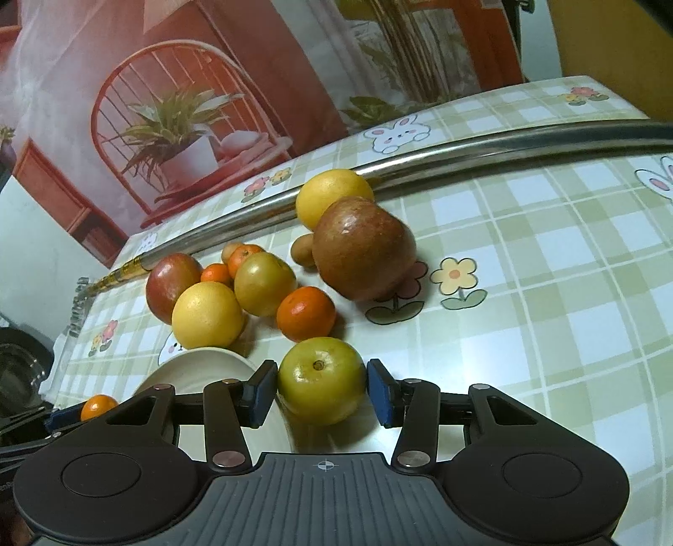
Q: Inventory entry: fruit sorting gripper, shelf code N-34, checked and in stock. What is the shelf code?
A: N-34
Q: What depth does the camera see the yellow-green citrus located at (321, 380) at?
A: 0.127 meters.
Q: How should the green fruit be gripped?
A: Gently, around its sides, to avoid bruising.
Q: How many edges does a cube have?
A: Twelve.
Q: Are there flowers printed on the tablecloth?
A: Yes, there are.
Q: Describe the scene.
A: A black gripper is reaching for a round fruit beside a pale plate on a checked tablecloth. More fruit in yellow, orange and brown sits behind it, near a long metal tube. The backdrop shows a red wicker chair holding a potted plant.
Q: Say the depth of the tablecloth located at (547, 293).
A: 0.146 meters.
